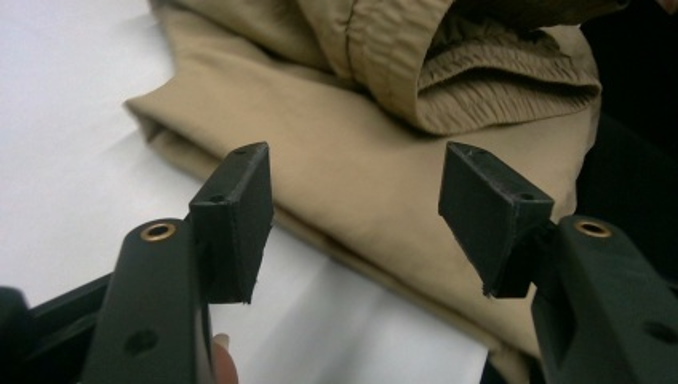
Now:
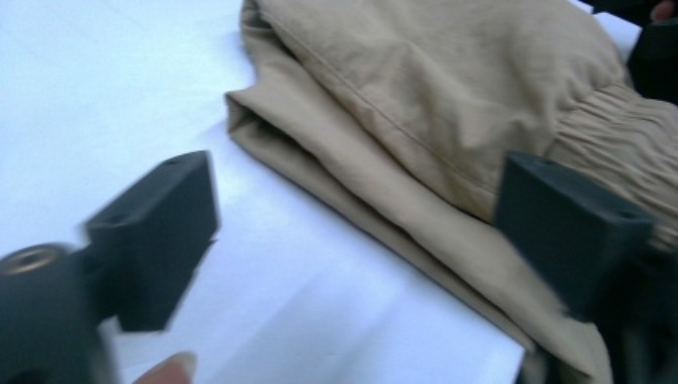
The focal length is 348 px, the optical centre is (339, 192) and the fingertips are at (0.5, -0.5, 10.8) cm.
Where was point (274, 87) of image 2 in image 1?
[188, 83]
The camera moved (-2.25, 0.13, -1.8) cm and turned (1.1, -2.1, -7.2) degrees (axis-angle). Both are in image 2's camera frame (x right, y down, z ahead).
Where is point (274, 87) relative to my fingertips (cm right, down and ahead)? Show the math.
Same point in image 1: (188, 83)
Lens distortion: small
Corrected for the turn = (188, 83) rotated by (-1.1, 2.1, 7.2) degrees = (218, 75)
Disparity in x = 218 − 274 = -56 px
Pixels from centre = 218 − 339 = -121 px
Depth = (focal length × move right − pixels from centre × move ahead) ÷ disparity = (348 × (-2.25) − (-121) × (-1.8)) ÷ (-56) = (-783 − 217.8) ÷ (-56) = -1000.8 ÷ (-56) = 17.9 cm
Right of the camera = (x − centre x) × depth ÷ focal length = (274 − 339) × 17.9 ÷ 348 = -3.3 cm
Down from the camera = (y − centre y) × depth ÷ focal length = (87 − 192) × 17.9 ÷ 348 = -5.4 cm
Offset = (right, down, depth) − fingertips = (-3.3, -5.4, 17.9) − (0.5, -0.5, 10.8) = (-3.8, -4.9, 7.1) cm
If I closed now, would that point be between the fingertips? no
